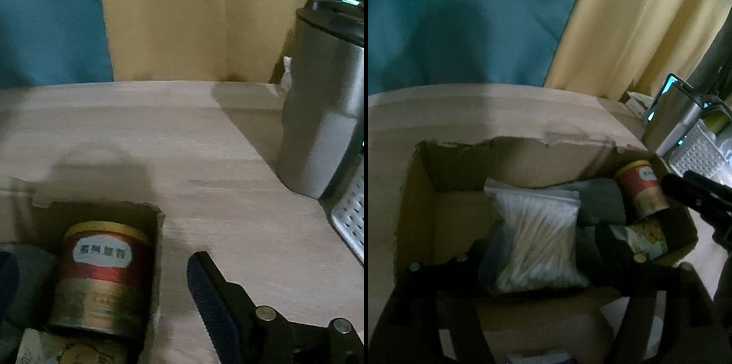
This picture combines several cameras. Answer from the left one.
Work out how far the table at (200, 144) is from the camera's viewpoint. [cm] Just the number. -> 30.7
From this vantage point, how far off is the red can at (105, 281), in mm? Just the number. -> 134
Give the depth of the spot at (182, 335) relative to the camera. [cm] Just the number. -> 17.3
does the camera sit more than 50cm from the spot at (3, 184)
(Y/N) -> N
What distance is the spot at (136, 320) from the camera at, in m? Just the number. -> 0.133
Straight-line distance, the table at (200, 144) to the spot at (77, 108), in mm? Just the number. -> 170
